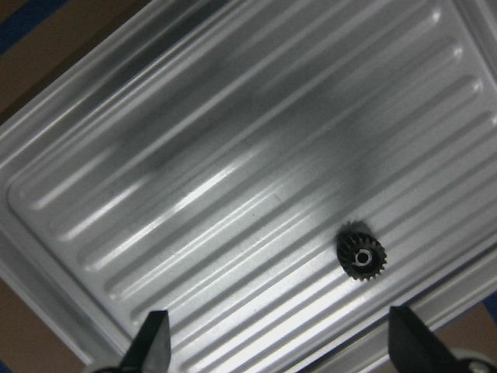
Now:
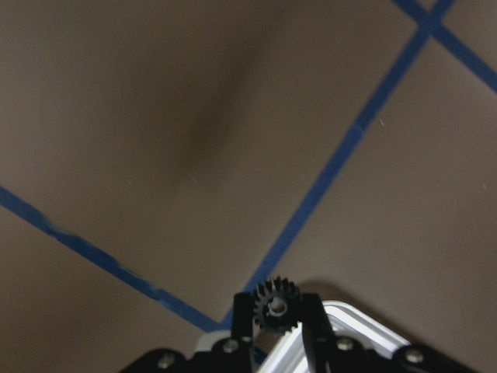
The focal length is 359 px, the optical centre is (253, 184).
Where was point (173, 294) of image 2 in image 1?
out of view
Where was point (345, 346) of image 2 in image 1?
on the gripper
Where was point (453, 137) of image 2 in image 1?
out of view
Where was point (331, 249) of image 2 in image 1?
out of view
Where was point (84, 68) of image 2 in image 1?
out of view
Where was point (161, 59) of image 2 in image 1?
out of view
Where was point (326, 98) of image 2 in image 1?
out of view
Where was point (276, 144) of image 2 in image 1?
out of view
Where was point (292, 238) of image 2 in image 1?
out of view
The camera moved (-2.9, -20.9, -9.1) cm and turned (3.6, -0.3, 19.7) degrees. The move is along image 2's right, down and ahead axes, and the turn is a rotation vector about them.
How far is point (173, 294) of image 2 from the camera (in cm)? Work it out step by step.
Match in image 1: out of view, so can't triangulate
Estimated depth ≈ 23.6 cm
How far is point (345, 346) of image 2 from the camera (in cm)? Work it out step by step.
Match in image 1: it moves with the camera, so can't triangulate
Estimated depth ≈ 11.2 cm
